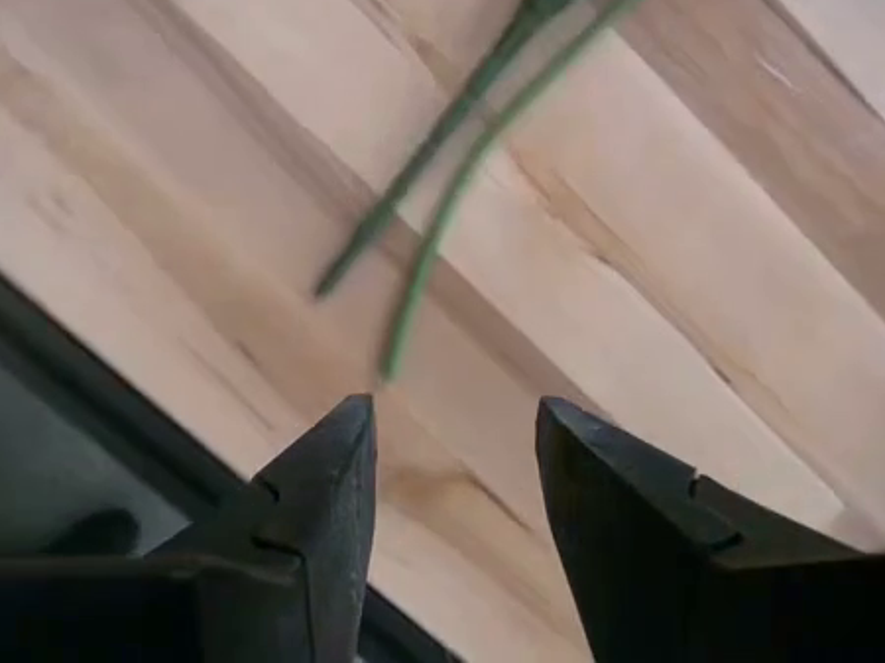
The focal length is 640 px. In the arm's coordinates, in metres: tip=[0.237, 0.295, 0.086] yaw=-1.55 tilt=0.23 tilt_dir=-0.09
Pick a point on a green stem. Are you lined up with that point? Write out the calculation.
Green stem: at (447, 207)
Going straight down, the gripper lands at: (431, 328)
Gap right in the picture ≈ 0.005 m
Gap up in the picture ≈ 0.038 m
Picture right, in the arm's axes = (cos(yaw), sin(yaw)) = (cos(-1.55), sin(-1.55)) = (0.021, -1.000)
Picture up, in the arm's axes = (-sin(yaw), cos(yaw)) = (1.000, 0.021)
Move = gap right × picture right + gap up × picture up = 0.005 × (0.021, -1.000) + 0.038 × (1.000, 0.021) = (0.038, -0.004) m
Goal = tip + move = (0.237, 0.295) + (0.038, -0.004) = (0.275, 0.291) m
Length of the move = √(0.038² + (-0.004)²) = 0.038 m
Lined up (within 0.02 m)? 0.038 ≥ 0.02, so no
